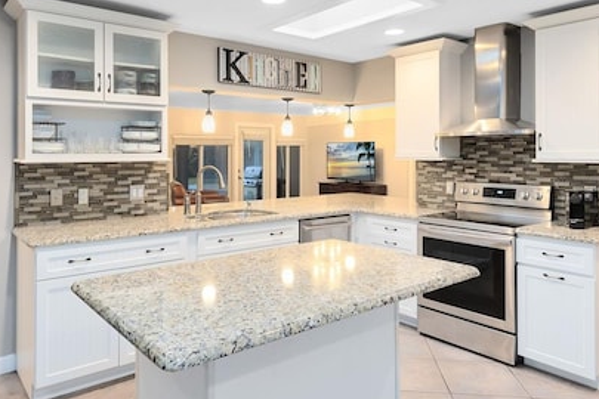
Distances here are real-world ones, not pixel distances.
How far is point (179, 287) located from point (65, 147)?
1914 mm

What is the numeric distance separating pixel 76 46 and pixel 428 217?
2648mm

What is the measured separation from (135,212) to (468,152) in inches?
106

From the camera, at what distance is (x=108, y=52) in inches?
123

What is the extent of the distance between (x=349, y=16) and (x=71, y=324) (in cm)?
270

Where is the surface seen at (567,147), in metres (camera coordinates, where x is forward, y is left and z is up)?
(3.09, -1.76, 0.35)

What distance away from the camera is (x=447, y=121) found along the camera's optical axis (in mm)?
3905

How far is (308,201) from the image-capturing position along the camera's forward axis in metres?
4.69

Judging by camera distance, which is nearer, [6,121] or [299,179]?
[6,121]

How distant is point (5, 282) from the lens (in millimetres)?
3129

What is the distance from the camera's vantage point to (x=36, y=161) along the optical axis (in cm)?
294

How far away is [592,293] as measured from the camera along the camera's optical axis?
272 cm

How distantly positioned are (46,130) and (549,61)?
10.7 feet

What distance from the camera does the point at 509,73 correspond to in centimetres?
345

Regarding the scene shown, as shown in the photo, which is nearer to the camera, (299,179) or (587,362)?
(587,362)

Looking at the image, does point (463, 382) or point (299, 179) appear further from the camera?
point (299, 179)

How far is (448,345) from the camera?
350 cm

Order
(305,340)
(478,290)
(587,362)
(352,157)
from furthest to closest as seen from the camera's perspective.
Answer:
(352,157), (478,290), (587,362), (305,340)

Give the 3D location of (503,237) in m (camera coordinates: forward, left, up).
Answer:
(3.08, -1.32, -0.24)

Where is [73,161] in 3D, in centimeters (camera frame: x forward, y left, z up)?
(306, 139, 24)

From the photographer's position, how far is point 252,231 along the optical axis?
3516 mm

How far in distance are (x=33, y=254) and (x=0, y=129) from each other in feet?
2.92

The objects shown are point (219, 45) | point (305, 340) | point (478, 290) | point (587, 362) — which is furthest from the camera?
point (219, 45)
